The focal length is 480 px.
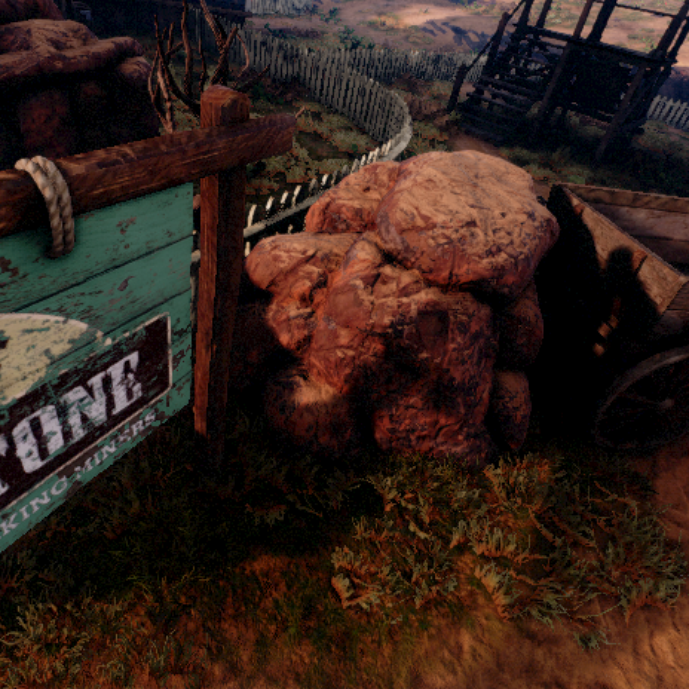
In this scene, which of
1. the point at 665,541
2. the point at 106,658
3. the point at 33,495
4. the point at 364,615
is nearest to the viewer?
the point at 33,495

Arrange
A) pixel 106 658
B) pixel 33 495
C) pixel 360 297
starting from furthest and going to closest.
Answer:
pixel 360 297 > pixel 106 658 > pixel 33 495

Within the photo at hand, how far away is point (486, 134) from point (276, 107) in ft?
16.6

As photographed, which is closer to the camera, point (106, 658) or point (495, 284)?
point (106, 658)

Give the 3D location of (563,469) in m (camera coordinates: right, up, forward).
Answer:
(1.69, -0.96, 3.81)

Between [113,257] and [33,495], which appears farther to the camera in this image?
[33,495]

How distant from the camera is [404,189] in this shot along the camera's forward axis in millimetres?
3414

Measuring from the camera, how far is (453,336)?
10.5ft

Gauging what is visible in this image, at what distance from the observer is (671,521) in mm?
3726

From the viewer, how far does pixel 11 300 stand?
125 cm

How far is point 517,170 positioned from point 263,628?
372cm

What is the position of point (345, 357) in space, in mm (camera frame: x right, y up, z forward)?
(-2, -74, 3238)

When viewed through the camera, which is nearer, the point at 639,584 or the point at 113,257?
the point at 113,257

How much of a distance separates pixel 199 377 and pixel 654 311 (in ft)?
10.2

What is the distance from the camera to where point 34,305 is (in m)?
1.31

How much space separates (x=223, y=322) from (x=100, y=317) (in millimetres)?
812

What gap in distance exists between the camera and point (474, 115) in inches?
509

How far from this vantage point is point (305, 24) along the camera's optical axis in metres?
24.9

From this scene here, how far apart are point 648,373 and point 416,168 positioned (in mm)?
2257

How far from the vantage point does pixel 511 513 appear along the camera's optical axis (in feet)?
11.4

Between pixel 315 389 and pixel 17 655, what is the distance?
81.7 inches

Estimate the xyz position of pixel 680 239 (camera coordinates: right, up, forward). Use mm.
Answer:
(3415, 1085, 4902)

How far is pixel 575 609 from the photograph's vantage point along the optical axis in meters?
2.97
